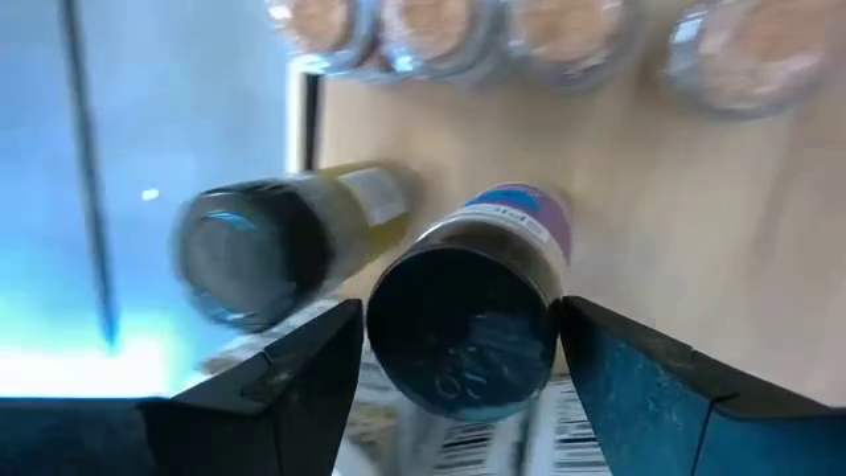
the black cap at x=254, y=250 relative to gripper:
5.6 cm left, 1.4 cm up, 1.1 cm forward
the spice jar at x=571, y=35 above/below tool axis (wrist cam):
6.9 cm up
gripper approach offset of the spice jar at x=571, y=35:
3.2 cm
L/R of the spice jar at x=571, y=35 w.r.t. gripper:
Right
